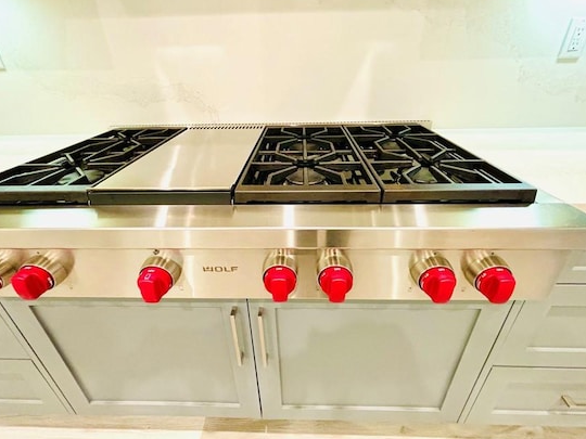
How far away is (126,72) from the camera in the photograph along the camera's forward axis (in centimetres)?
101

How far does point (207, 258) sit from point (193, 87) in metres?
0.79

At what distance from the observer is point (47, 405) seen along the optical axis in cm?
90

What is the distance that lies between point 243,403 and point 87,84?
1.19 m

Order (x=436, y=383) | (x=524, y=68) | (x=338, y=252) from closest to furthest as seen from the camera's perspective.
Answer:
(x=338, y=252) < (x=436, y=383) < (x=524, y=68)

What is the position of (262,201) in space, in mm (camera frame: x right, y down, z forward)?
(-56, -34, 525)

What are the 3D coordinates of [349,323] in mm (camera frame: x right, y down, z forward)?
(132, 241, 691)

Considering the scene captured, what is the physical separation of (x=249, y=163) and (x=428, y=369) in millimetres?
689

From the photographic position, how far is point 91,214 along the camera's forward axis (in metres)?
0.51

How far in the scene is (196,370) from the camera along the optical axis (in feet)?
2.60

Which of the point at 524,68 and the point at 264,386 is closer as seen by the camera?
the point at 264,386

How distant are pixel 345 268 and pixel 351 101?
788 mm

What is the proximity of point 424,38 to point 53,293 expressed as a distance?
4.04 feet

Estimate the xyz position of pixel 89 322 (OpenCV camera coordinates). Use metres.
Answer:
(-0.48, 0.24, 0.70)

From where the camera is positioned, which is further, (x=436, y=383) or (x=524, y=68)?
(x=524, y=68)

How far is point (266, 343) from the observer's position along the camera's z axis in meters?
0.72

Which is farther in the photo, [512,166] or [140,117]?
[140,117]

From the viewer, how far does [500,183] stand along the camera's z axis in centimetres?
55

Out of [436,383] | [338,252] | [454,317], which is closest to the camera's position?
[338,252]

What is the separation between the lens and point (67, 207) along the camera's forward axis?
0.53 metres

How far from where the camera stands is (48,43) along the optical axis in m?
0.96

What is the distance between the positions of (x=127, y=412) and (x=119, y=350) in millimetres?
297

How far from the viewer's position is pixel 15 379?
846mm
